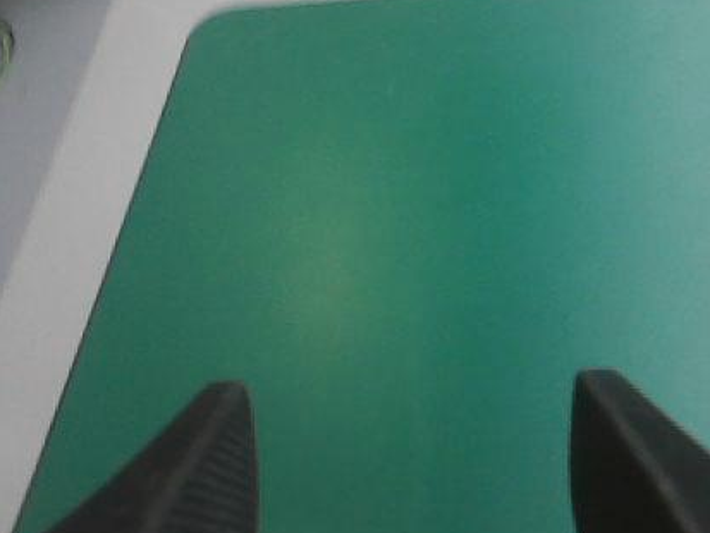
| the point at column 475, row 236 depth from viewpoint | 42 cm |
